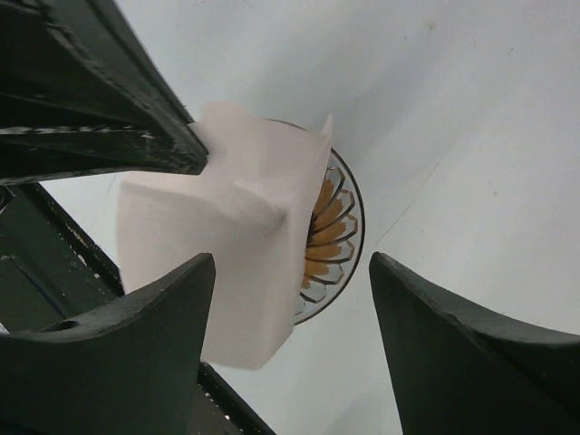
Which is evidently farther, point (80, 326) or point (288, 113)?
point (288, 113)

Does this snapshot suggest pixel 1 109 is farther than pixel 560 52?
No

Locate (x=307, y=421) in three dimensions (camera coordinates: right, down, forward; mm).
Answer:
(15, 219, 380)

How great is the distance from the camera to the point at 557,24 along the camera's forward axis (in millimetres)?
367

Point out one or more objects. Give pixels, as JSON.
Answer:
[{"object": "filter", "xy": [217, 227]}]

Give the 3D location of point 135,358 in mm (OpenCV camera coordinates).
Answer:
(-35, 31, 77)

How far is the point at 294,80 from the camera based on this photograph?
0.384 meters

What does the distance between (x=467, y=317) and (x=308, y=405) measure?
35.0cm

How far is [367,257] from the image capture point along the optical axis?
1.237 feet

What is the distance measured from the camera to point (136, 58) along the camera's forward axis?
4.47 inches

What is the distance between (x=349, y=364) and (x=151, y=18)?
0.440 meters

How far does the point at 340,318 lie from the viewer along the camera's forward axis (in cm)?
37.8

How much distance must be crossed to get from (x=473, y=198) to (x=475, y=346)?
34.8 centimetres

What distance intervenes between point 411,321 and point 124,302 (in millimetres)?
78

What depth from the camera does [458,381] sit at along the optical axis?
0.071 meters

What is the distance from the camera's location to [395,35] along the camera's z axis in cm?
37.8

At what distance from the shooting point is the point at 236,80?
38.8 cm

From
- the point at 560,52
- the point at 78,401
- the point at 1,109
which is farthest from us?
the point at 560,52
